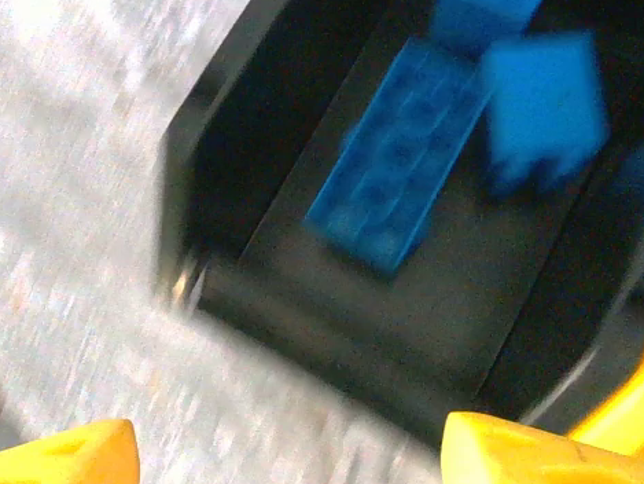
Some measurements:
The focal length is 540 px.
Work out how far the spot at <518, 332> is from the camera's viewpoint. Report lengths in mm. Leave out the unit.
182
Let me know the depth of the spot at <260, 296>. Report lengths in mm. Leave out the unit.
158
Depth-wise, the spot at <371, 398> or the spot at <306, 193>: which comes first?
spot at <371, 398>
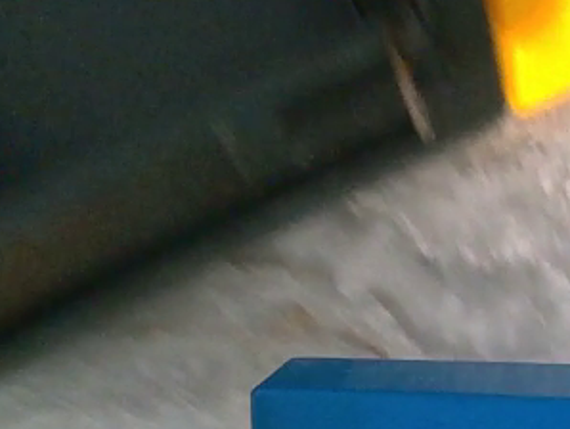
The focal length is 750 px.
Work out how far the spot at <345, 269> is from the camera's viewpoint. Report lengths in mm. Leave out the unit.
155
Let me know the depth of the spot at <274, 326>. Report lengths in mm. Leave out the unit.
156
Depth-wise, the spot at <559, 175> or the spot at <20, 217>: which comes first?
spot at <20, 217>
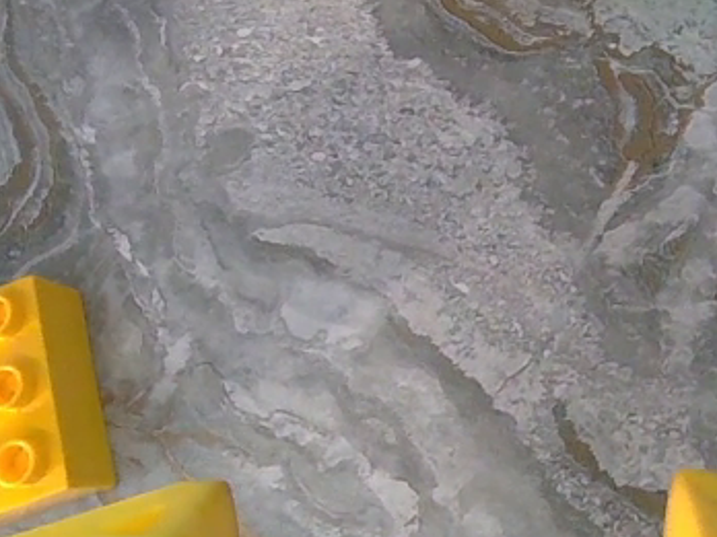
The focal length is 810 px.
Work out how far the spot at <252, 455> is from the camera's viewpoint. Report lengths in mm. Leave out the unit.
184
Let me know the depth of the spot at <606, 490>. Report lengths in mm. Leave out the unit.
163
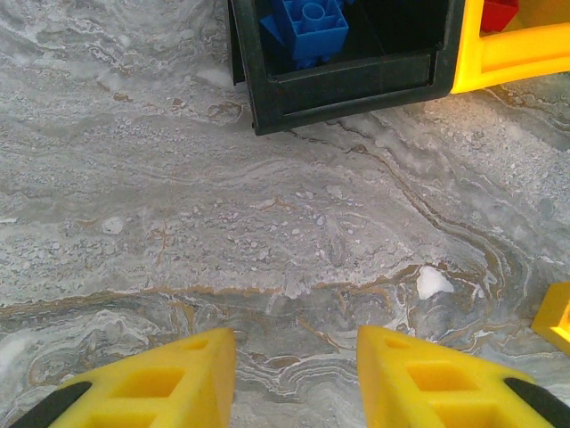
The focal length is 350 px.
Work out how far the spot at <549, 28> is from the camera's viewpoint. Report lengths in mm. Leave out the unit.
209
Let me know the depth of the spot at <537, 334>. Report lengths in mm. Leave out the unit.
194
